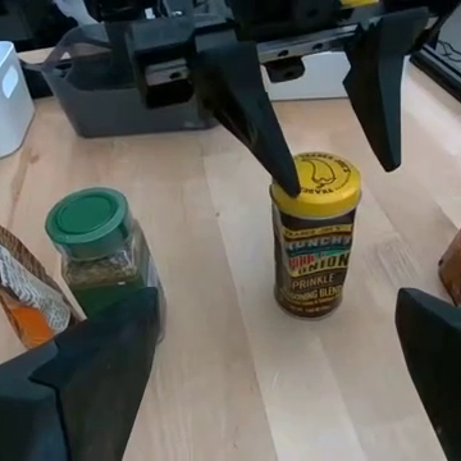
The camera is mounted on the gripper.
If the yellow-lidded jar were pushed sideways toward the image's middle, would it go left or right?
left
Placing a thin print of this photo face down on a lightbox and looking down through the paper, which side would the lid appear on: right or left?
left
